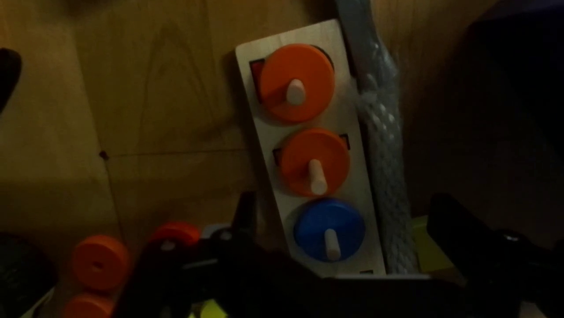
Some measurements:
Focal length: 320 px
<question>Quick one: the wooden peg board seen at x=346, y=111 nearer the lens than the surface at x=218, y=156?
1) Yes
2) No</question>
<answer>1)</answer>
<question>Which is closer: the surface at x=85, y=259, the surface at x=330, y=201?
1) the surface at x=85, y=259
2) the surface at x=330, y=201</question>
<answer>2)</answer>
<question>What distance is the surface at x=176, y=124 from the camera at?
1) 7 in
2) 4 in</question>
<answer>1)</answer>
